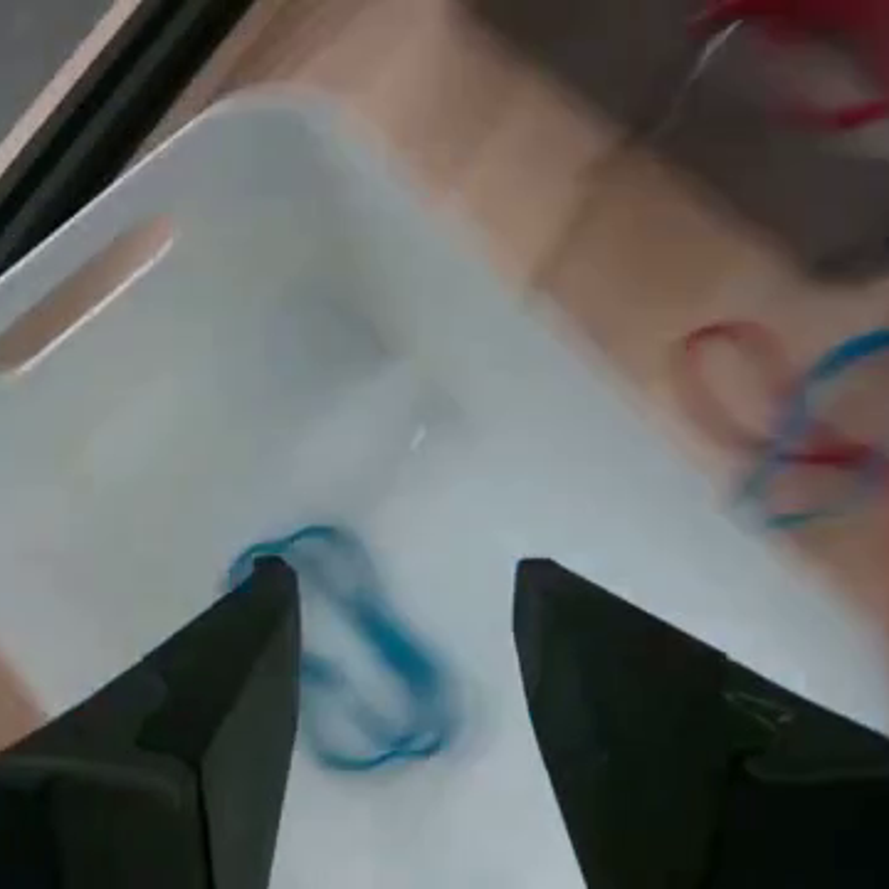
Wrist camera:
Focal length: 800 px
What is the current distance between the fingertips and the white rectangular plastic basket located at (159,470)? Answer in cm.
The gap from the gripper tips to the white rectangular plastic basket located at (159,470) is around 15.0 centimetres.
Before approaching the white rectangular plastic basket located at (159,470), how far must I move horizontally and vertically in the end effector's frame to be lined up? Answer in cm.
Aligning the claw with the white rectangular plastic basket located at (159,470) in the gripper frame takes 6.5 centimetres to the left and 3.3 centimetres down.
